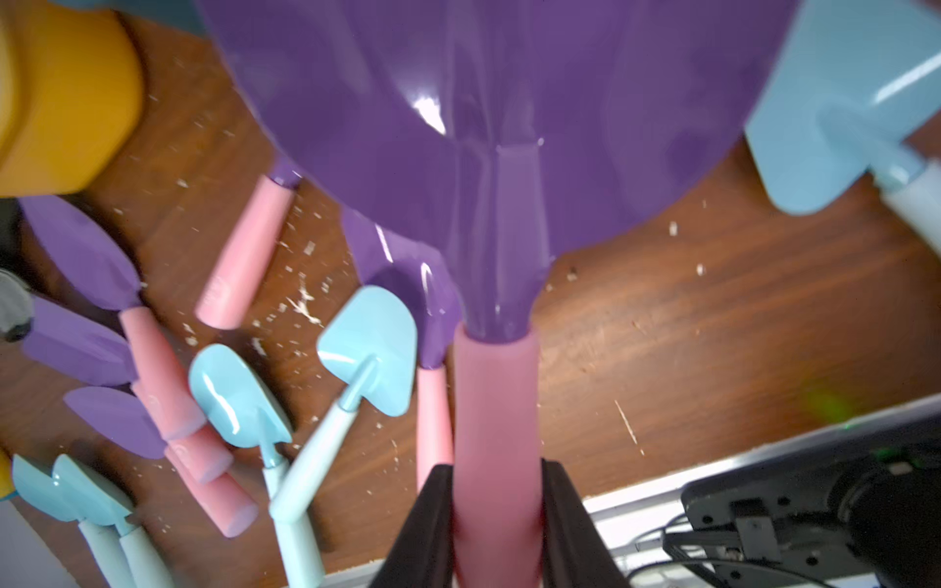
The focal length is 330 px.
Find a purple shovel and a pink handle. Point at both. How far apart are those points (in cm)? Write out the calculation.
Purple shovel: pixel (397, 264), depth ≈ 21.2 cm
Pink handle: pixel (236, 276), depth ≈ 22.4 cm
Difference across the image ≈ 11.3 cm
Depth difference = 22.4 − 21.2 = 1.2 cm
Total distance = √(difference across the image² + depth difference²) = √(11.3² + 1.2²) = 11.4 cm
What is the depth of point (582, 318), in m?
0.194
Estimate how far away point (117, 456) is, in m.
0.361
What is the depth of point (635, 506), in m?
0.210
